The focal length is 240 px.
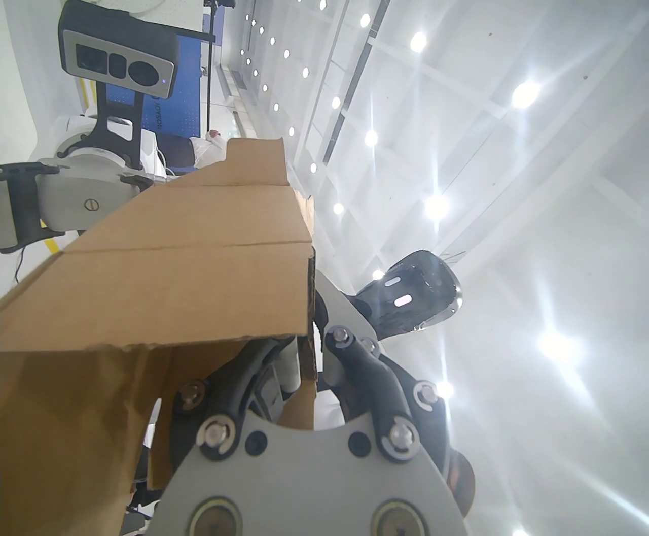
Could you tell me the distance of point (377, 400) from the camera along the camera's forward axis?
66 mm

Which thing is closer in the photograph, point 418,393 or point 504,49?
point 418,393

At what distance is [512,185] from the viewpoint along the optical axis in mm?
3199

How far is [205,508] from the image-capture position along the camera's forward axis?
46 mm

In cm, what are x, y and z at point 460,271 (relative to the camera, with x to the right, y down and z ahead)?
(255.1, -1.4, 404.8)

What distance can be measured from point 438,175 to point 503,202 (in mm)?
1016

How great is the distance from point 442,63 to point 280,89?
373.3cm

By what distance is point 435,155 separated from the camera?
3.719m

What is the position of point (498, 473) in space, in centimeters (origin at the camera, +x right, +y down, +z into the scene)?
(276.3, 293.4, 325.3)

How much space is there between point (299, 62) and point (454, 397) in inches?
285.61

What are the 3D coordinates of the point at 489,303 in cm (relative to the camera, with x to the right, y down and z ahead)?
(276.3, 47.9, 363.9)

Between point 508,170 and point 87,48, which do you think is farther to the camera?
point 508,170

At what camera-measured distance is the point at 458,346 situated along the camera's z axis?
4073mm

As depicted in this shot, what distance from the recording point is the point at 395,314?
1.786 ft

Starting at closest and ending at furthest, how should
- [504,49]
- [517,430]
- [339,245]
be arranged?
[504,49] < [517,430] < [339,245]

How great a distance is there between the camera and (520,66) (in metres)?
2.767

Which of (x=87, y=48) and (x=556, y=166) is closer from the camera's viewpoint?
(x=87, y=48)

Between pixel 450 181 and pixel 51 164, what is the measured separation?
4.609m

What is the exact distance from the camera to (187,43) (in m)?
2.170

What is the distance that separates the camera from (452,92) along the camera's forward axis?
10.822 feet

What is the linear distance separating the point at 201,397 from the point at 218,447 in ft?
0.062

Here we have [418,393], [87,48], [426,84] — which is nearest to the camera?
[418,393]

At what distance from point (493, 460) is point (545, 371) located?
1.622m
